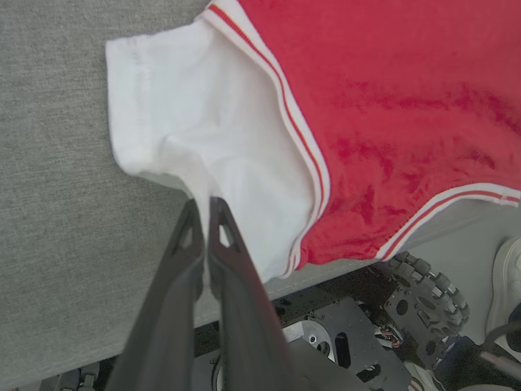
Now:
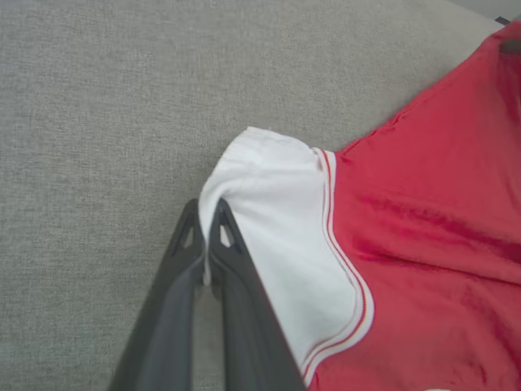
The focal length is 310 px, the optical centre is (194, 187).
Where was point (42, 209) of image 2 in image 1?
out of view
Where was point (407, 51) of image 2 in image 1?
out of view
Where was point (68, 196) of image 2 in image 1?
out of view
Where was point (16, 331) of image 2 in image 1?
out of view
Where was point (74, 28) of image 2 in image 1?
out of view
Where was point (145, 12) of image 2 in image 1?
out of view
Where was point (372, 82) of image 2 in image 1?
out of view
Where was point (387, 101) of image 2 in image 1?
out of view
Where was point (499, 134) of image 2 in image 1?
out of view
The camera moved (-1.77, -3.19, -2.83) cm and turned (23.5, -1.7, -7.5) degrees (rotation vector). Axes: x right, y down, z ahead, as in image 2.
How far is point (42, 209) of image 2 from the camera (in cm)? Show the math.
Match in image 1: out of view, so can't triangulate
Depth ≈ 16.4 cm
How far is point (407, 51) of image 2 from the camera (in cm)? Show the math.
Match in image 1: out of view, so can't triangulate
Depth ≈ 31.2 cm
